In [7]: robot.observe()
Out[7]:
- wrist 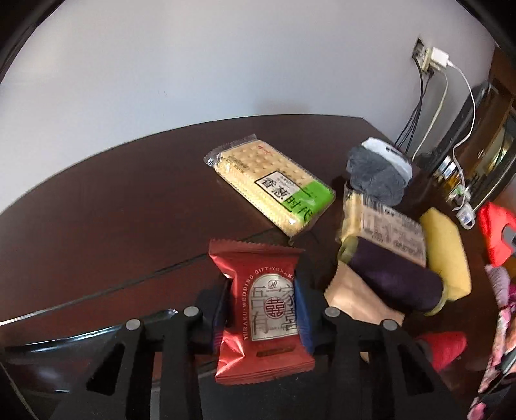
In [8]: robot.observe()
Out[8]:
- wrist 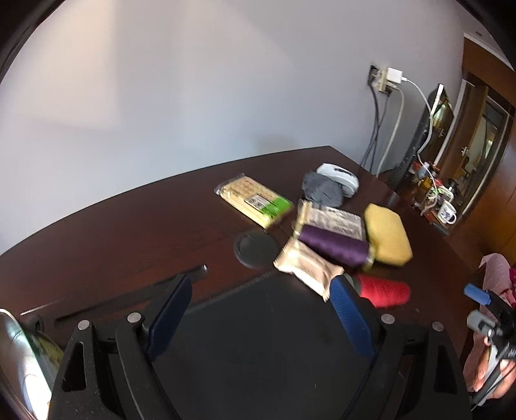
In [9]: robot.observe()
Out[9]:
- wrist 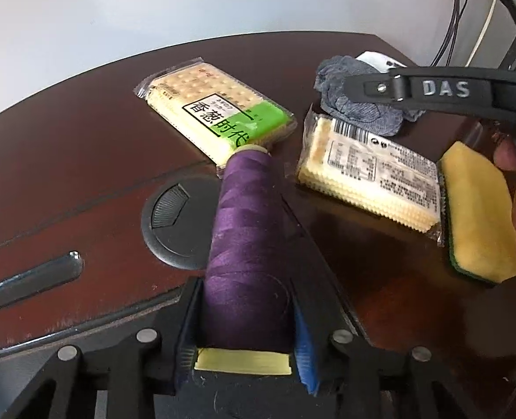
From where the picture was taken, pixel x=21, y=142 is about 167mm away.
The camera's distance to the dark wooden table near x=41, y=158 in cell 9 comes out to 160mm.
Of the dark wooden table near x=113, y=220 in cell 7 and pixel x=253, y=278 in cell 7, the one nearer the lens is pixel x=253, y=278 in cell 7.
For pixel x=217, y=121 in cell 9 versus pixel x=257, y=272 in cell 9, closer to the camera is pixel x=257, y=272 in cell 9.
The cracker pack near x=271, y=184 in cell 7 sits 160mm from the camera.
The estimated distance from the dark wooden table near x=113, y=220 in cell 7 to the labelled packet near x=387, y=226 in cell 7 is 247mm.
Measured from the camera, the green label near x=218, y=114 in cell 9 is 169mm away.
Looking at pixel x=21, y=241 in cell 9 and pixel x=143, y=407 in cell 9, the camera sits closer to pixel x=143, y=407 in cell 9.
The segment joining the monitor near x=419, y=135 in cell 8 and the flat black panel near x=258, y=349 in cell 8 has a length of 806mm.
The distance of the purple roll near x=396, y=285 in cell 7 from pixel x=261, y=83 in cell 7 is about 283mm.
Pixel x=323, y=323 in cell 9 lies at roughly 85mm from the camera.
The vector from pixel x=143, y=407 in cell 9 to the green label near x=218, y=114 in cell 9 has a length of 164mm.
